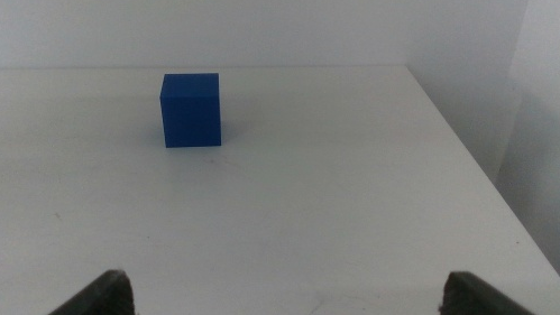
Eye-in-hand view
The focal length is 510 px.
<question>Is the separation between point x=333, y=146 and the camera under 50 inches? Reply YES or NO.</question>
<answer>YES.</answer>
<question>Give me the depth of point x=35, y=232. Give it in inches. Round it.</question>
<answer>14 inches.</answer>
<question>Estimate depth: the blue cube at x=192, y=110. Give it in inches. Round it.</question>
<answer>18 inches.</answer>
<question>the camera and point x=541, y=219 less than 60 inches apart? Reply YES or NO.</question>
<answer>YES.</answer>
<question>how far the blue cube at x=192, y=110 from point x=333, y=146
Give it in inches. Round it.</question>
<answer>5 inches.</answer>
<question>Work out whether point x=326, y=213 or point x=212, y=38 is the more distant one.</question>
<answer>Point x=212, y=38.</answer>
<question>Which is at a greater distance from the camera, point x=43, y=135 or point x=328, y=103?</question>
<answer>Point x=328, y=103.</answer>
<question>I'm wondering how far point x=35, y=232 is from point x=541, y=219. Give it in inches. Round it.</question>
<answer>23 inches.</answer>
